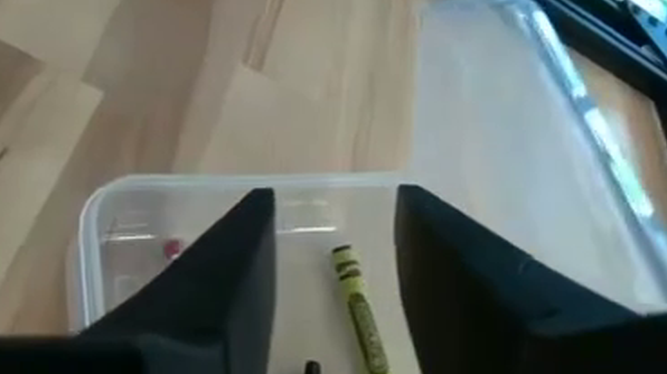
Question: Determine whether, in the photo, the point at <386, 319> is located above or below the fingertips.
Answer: below

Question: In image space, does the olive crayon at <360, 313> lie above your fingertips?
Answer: no

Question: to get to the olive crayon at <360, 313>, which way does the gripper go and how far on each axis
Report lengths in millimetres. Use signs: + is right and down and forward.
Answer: 20, 91, 81

